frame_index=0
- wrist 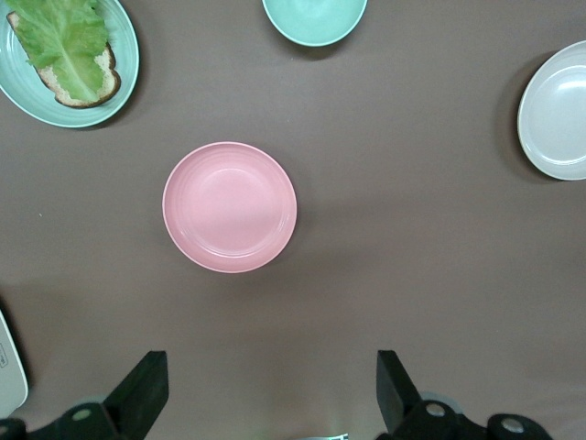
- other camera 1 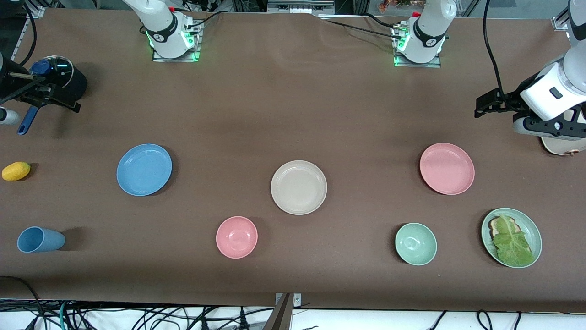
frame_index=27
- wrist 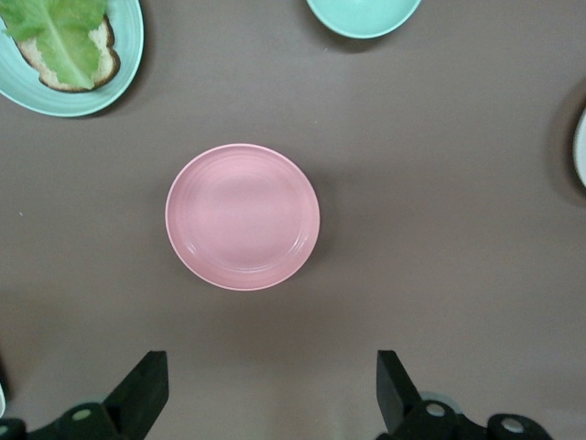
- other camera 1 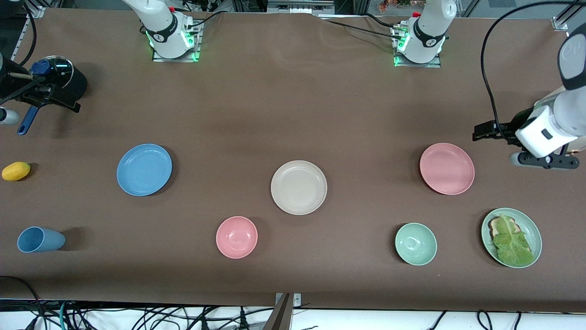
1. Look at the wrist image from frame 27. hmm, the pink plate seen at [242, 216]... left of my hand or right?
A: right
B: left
B
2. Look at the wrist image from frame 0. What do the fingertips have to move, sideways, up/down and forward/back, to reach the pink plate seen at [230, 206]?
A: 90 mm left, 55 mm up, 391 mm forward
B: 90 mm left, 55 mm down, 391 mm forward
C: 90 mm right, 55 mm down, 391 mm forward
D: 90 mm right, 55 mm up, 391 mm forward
A
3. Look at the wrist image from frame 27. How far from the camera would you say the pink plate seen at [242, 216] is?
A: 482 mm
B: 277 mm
A
